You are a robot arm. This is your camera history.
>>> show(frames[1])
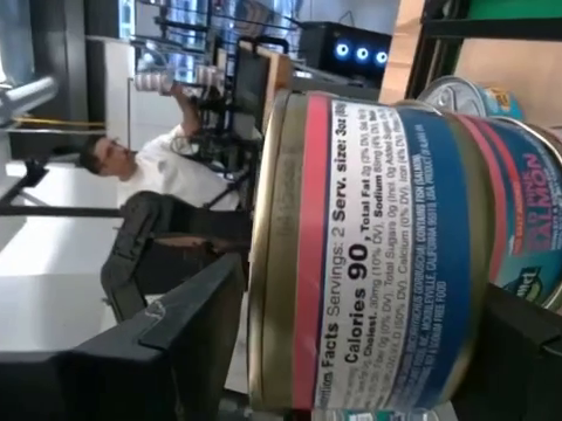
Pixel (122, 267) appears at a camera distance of 50 cm.
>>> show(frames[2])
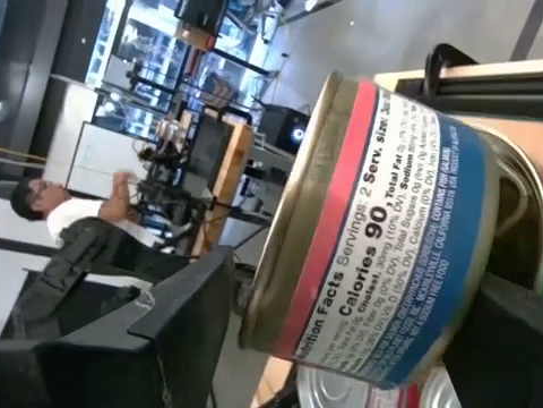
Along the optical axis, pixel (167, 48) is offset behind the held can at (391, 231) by 358 cm.
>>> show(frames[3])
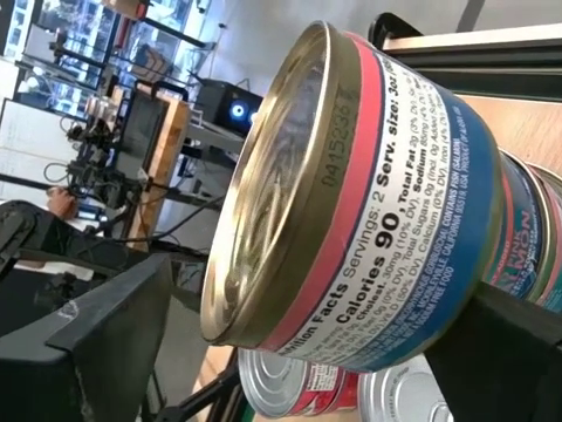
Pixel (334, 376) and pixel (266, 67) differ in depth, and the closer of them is pixel (334, 376).
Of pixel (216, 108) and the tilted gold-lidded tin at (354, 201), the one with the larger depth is pixel (216, 108).
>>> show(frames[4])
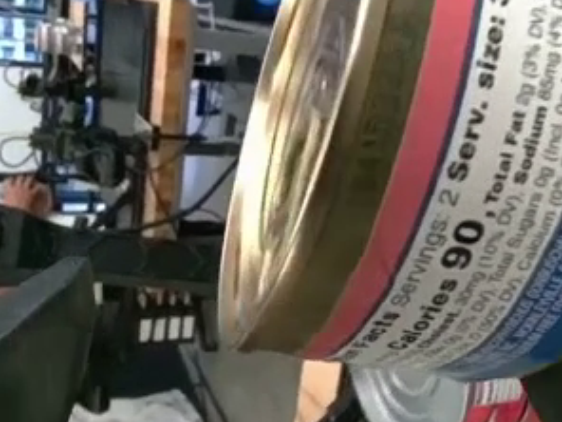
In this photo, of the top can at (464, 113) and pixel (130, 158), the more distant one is pixel (130, 158).
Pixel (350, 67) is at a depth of 7 cm.
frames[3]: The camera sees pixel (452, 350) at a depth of 8 cm.
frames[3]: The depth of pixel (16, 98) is 312 cm.
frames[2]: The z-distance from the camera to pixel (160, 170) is 220 cm.
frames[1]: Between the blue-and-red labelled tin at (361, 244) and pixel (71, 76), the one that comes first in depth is the blue-and-red labelled tin at (361, 244).
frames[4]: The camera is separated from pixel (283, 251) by 8 cm.
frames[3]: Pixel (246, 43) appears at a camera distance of 312 cm.
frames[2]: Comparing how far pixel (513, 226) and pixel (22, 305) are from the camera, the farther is pixel (22, 305).
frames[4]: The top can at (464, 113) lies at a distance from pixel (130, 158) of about 159 cm.
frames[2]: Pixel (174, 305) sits 7 cm from the camera.
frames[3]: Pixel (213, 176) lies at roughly 291 cm from the camera.
